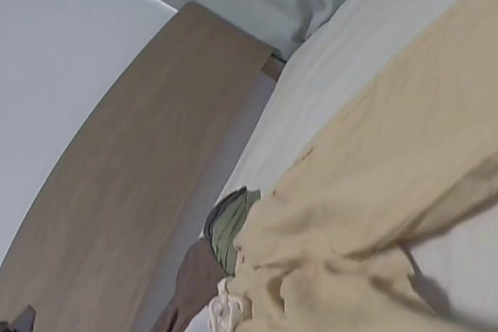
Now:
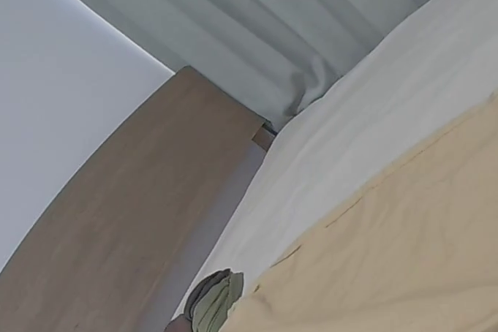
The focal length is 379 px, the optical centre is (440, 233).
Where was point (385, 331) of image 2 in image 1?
[398, 177]
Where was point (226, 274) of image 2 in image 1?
[243, 192]
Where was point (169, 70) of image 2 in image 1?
[172, 8]
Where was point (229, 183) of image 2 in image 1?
[243, 114]
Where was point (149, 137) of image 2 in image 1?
[158, 75]
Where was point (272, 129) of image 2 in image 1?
[281, 58]
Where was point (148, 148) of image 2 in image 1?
[159, 85]
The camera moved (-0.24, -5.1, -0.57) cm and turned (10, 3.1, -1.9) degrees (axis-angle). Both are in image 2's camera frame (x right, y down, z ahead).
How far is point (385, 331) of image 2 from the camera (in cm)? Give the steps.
Match in image 1: (398, 177)
Lens distortion: small
Without the rotation = (398, 177) rotated by (-10, -3.1, 1.9) degrees = (378, 242)
Shift in y = 242 - 331 = -89 px
Pixels from centre = 242 - 233 = 9 px
Depth = (focal length * move down - pixels from centre * move ahead) / shift = (379 * (-5.1) - 9 * (-0.57)) / (-89) = (-1932.9 - (-5.13)) / (-89) = -1927.77 / (-89) = 21.7 cm
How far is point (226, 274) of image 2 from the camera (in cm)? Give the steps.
Match in image 1: (243, 192)
Lens distortion: too large to triangulate
Depth by eye: about 62.1 cm
